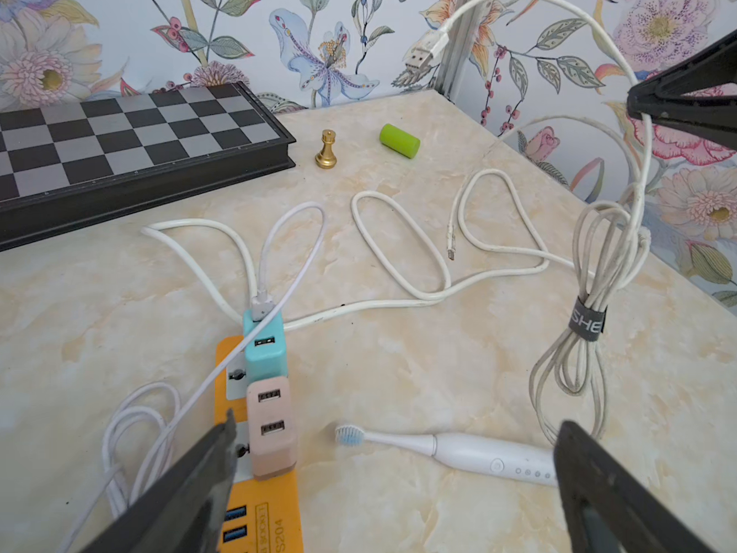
gripper-frame in-plane end effector move to the orange power strip at (269,531) (cm) ... 7.4 to the left, then 15.1 down
